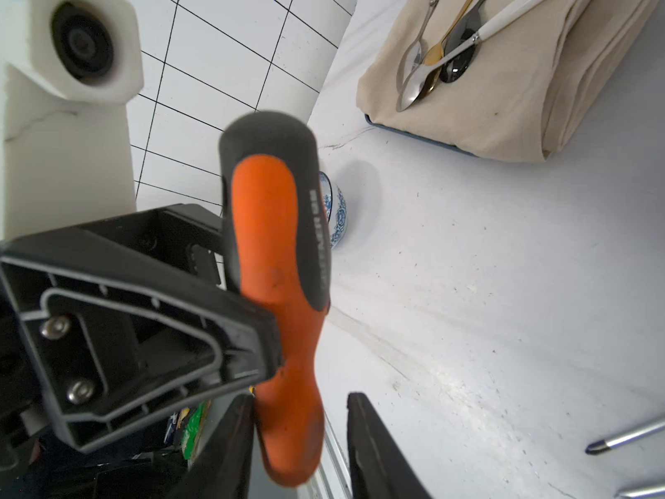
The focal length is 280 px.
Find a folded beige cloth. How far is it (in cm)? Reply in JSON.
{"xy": [508, 85], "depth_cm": 21.9}
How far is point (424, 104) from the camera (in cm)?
30.4
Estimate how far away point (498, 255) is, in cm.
22.4
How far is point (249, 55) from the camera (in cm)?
52.2
